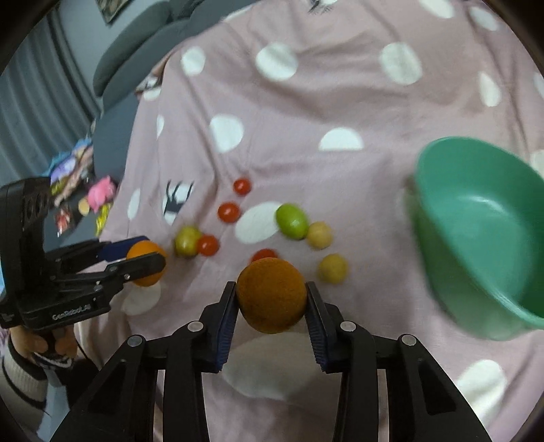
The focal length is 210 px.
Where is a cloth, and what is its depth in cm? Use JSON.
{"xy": [322, 102], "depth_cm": 28.0}
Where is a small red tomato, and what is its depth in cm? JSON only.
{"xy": [208, 244], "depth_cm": 25.0}
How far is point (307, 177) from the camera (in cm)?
28.9
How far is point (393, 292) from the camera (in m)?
0.130
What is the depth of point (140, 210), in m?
0.375
